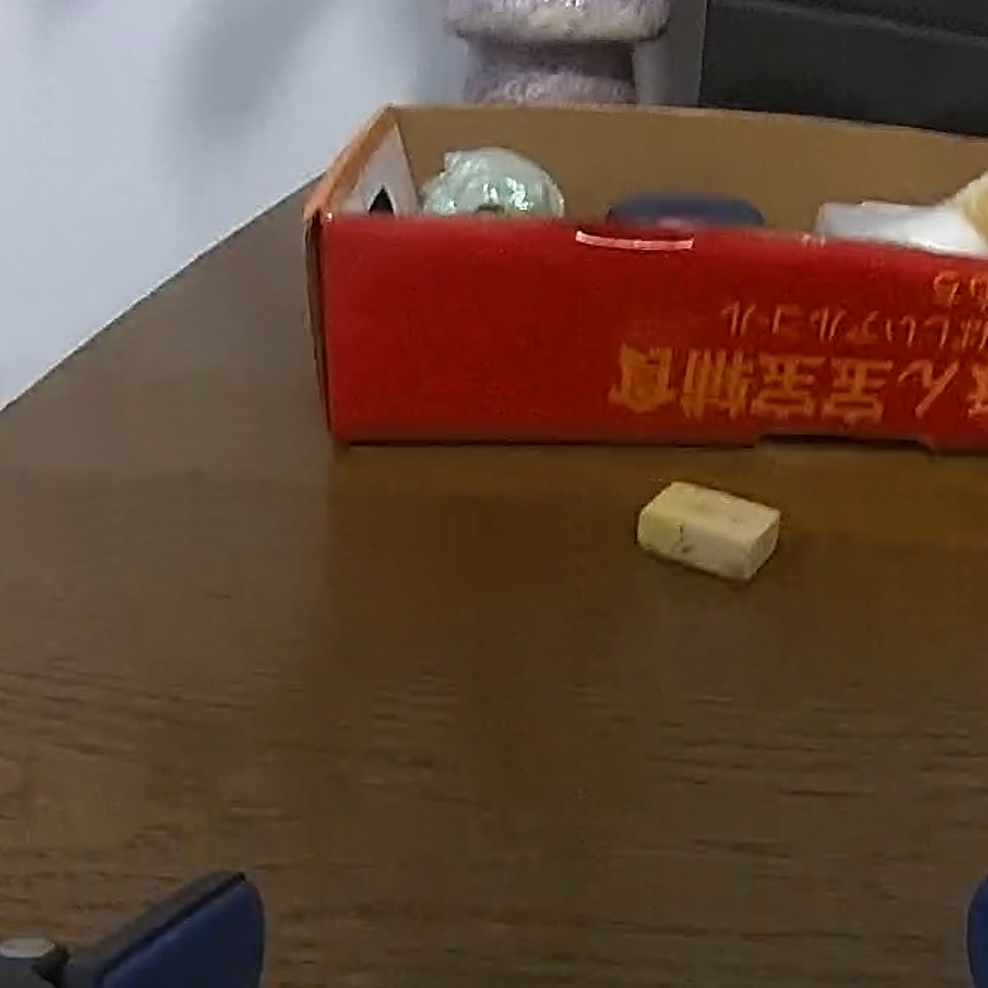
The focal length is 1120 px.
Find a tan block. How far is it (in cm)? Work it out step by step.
Location: (706, 533)
Edge pixels: (640, 510), (774, 552)
Span in pixels = sqrt((774 - 640)^2 + (552 - 510)^2) = 140 px
True span ≈ 3.6 cm
Distance = focal length * true span / span in pixels = 1120 * 3.6 / 140 = 28.8 cm
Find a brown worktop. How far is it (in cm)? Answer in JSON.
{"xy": [485, 741], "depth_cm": 23.4}
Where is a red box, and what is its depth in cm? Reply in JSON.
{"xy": [784, 356], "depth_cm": 31.9}
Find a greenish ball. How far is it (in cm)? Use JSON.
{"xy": [491, 185], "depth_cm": 43.6}
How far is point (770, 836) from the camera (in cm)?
21.5
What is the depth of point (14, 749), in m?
0.221
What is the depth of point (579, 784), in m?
0.224
